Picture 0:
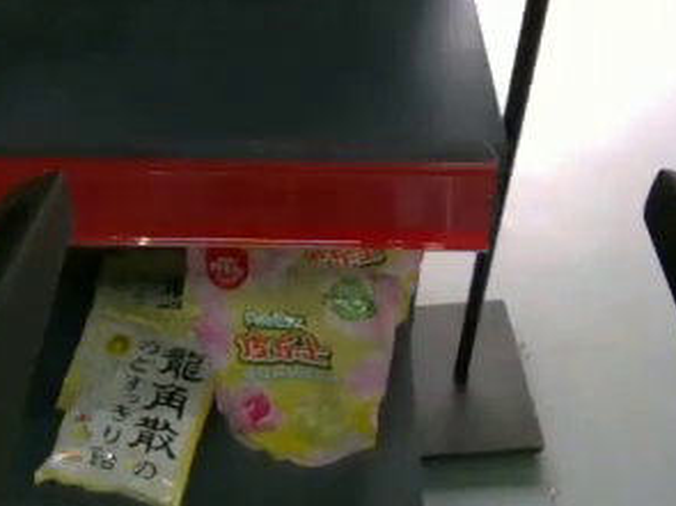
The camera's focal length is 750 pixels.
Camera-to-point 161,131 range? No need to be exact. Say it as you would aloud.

thirty-two centimetres

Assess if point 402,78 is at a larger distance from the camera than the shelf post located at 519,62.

no

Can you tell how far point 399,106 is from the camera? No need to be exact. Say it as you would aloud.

thirty-four centimetres

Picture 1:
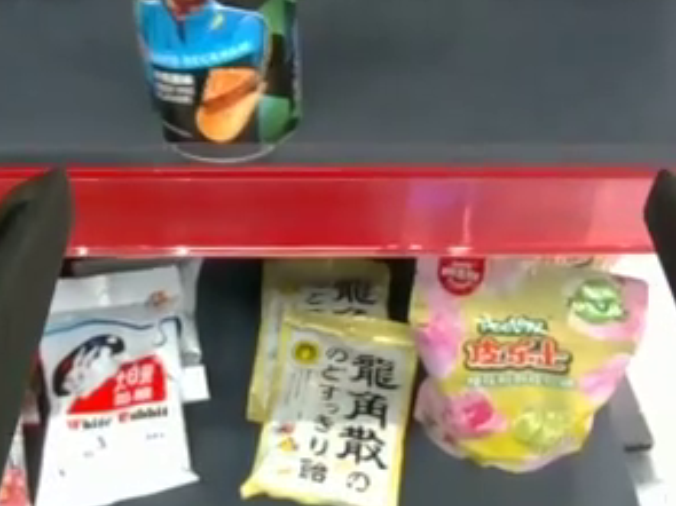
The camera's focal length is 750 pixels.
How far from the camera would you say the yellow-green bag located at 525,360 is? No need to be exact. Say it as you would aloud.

fifty-nine centimetres

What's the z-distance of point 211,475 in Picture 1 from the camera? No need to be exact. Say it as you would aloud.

sixty-five centimetres

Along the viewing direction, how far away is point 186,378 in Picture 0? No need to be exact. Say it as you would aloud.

seventy centimetres

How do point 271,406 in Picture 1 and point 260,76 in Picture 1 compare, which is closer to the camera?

point 260,76 in Picture 1

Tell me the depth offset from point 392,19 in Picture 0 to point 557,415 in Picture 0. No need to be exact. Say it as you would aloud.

eighty-five centimetres

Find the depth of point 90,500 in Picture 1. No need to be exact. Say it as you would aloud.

sixty-three centimetres

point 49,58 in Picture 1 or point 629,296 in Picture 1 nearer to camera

point 49,58 in Picture 1

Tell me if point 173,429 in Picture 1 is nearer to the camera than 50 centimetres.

no

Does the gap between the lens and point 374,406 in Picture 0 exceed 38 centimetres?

yes

